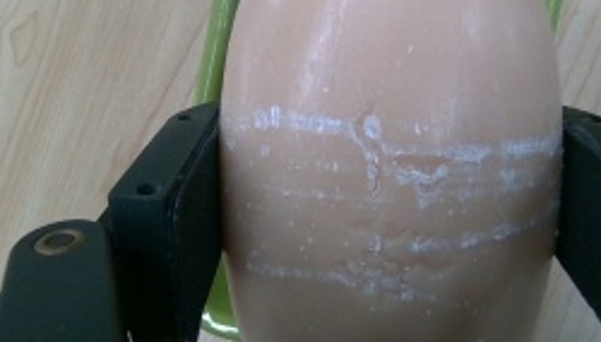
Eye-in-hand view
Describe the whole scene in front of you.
A large, smooth, pinkish-tan rounded object with whitish scuffed lines across its middle sits between your two black gripper fingers. Behind it is a green item with a rounded edge, resting on a pale surface with a wood grain.
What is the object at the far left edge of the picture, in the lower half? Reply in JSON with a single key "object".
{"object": "black gripper finger"}
In this photo, does the surface at (474, 150) lie less than 10 cm from the point the shot was taken from? Write 1 for yes and 0 for no.
1
What's the distance from my viewpoint to the surface at (8, 119)? (in centimeters)
20.8 cm
How much distance separates the camera from the surface at (51, 30)? (in centimeters)
20.1 cm
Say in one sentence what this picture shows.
Your black gripper fingers are on either side of a smooth pinkish-tan object with whitish marks, above something green on a light wood-grain surface.
Depth estimate for the point at pixel (393, 169), please. (in centimeters)
6.7 cm
